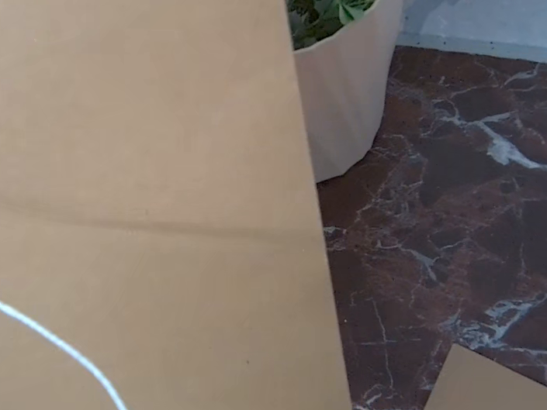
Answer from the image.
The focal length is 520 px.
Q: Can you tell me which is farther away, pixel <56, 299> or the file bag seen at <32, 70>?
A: Pixel <56, 299>.
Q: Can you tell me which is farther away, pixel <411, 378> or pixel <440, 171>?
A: Pixel <440, 171>.
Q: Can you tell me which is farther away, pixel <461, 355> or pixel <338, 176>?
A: Pixel <338, 176>.
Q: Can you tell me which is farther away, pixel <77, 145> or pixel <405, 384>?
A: Pixel <405, 384>.
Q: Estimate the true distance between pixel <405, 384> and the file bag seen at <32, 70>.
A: Approx. 37.7 centimeters.
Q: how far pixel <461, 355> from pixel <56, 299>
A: Approx. 34.5 centimeters.
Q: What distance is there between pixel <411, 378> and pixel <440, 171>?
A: Approx. 17.3 centimeters.
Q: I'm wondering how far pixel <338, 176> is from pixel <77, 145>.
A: Approx. 41.5 centimeters.
